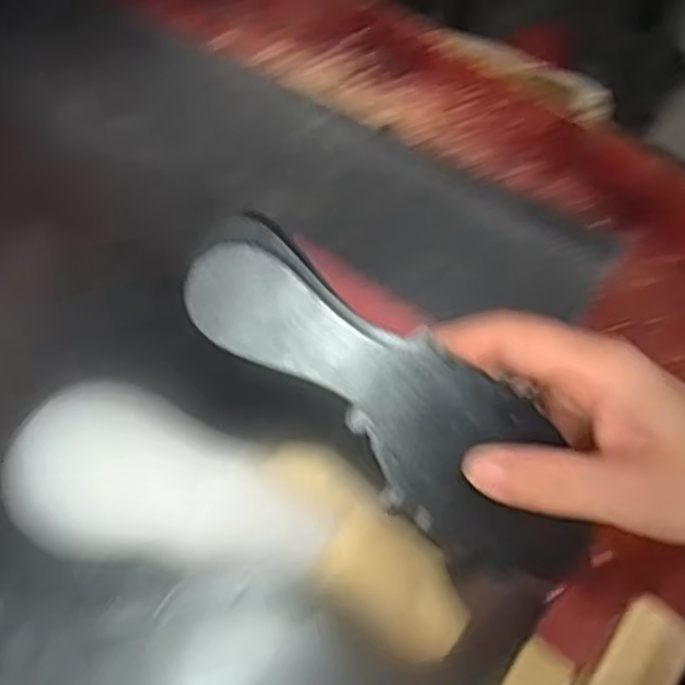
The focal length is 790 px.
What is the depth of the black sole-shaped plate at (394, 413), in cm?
28.7
